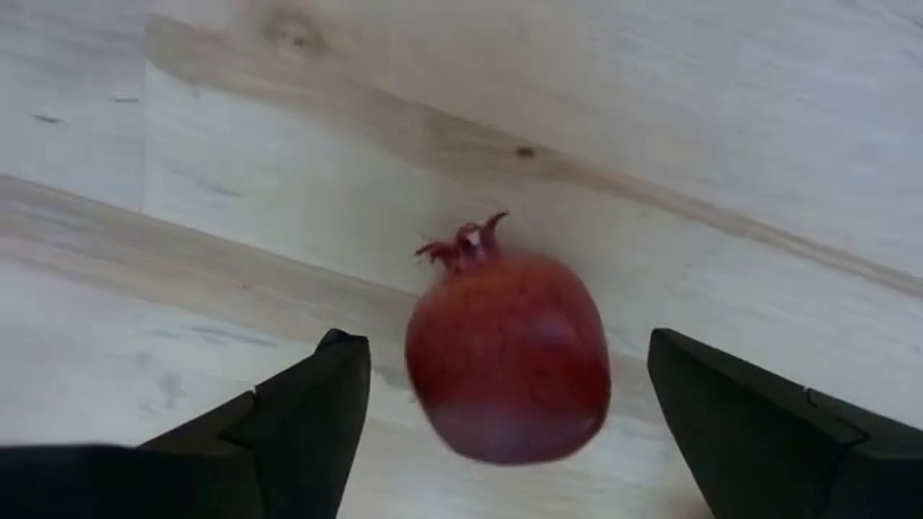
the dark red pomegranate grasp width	4.5 centimeters.
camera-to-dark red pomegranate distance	9.5 centimeters.
